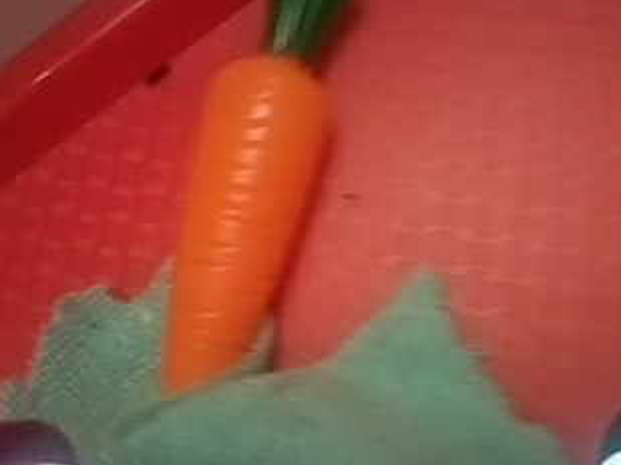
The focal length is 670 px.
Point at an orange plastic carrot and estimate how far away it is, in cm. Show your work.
Position in the image: (246, 208)
Opposite edges: (194, 151), (318, 178)
Size in the image = sqrt((318 - 194)^2 + (178 - 151)^2) = 127 px
Actual size ≈ 2.8 cm
Distance = focal length * actual size / size in the image = 670 * 2.8 / 127 = 14.8 cm
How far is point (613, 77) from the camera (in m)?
0.15
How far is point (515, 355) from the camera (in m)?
0.15
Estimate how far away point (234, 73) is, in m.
0.14
